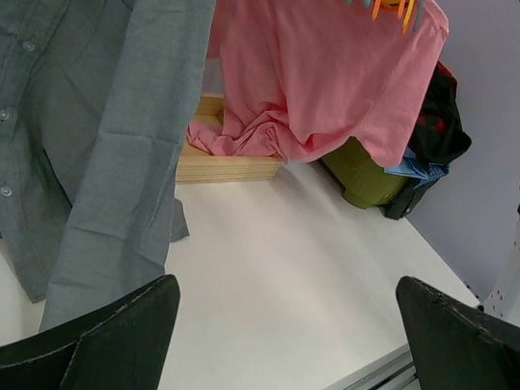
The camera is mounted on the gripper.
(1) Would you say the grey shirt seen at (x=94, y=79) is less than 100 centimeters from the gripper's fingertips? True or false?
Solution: True
